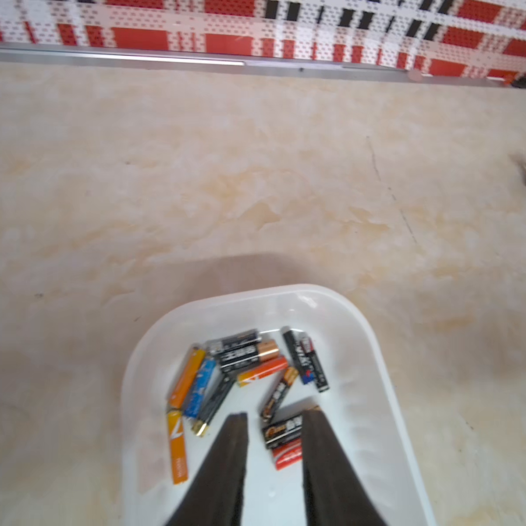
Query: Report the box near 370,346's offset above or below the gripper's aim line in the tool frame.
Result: 5.5cm down
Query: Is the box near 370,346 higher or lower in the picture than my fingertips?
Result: Higher
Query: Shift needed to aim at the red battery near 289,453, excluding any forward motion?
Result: 1.4cm right and 13.1cm down
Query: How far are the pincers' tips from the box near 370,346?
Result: Approx. 13.0cm
